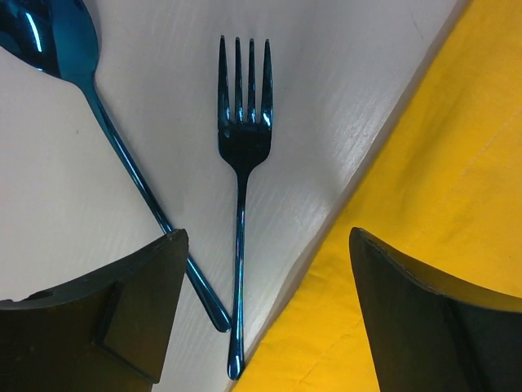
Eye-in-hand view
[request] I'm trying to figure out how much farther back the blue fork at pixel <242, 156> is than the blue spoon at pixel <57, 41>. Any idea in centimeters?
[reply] 3.3 centimetres.
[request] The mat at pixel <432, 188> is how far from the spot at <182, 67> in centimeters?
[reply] I'd say 12.6 centimetres.
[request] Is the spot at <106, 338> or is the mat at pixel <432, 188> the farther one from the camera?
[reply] I think the mat at pixel <432, 188>.
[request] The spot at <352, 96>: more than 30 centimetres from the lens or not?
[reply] Nope.
